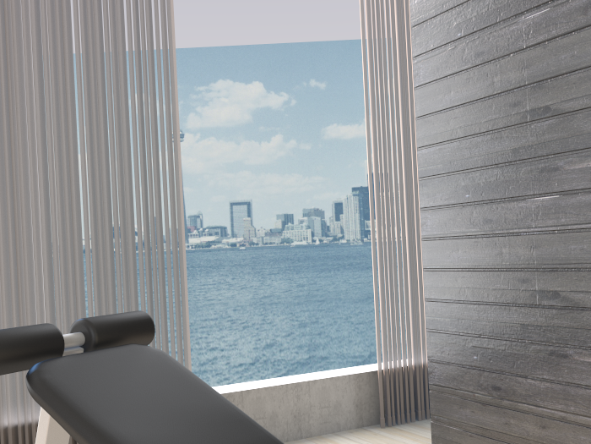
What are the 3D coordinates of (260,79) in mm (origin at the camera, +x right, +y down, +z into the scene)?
(-1497, -6151, 32673)

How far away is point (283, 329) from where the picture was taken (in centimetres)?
3226

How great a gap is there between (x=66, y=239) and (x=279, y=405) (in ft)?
3.88

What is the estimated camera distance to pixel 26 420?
280 cm

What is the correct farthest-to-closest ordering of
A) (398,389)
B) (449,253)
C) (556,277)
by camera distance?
1. (398,389)
2. (449,253)
3. (556,277)

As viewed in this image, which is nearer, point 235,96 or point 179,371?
point 179,371

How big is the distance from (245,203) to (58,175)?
97.3 feet

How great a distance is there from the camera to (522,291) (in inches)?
102

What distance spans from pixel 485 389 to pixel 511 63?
3.94 feet

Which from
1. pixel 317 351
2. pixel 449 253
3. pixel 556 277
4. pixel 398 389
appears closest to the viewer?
pixel 556 277

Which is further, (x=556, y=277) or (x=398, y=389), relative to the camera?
(x=398, y=389)

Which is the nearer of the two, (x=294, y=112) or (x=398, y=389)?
(x=398, y=389)

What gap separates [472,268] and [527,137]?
0.56 meters

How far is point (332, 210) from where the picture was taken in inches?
1273

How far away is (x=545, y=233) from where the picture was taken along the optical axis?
2.49 m

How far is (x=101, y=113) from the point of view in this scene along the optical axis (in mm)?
2996

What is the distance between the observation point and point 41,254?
291 centimetres

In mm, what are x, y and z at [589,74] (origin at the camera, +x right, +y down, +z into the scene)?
(920, -462, 2316)

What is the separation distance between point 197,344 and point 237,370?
2.03 meters

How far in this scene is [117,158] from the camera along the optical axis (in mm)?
3016

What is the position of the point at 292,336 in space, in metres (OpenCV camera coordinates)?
(-0.12, 4.92, 32.22)

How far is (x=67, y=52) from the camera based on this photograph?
9.68 ft

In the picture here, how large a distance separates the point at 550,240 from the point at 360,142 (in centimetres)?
3018
